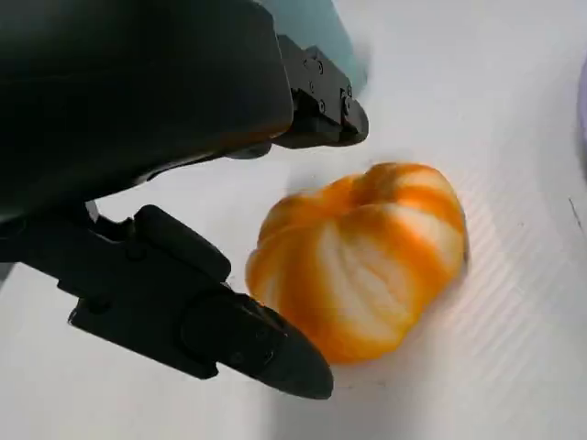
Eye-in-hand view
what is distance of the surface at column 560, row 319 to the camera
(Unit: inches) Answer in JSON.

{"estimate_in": 5.3}

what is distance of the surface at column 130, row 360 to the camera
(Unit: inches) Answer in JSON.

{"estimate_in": 10.4}

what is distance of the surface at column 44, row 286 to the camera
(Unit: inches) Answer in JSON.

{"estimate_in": 16.7}

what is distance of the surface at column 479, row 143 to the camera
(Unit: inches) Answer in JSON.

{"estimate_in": 7.5}

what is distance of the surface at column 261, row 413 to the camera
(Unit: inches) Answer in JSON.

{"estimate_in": 7.3}

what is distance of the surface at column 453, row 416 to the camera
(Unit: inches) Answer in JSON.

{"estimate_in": 5.4}

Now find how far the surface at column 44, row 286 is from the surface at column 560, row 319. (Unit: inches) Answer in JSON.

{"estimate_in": 19.5}

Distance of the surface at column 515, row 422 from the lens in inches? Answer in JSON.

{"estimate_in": 5.0}

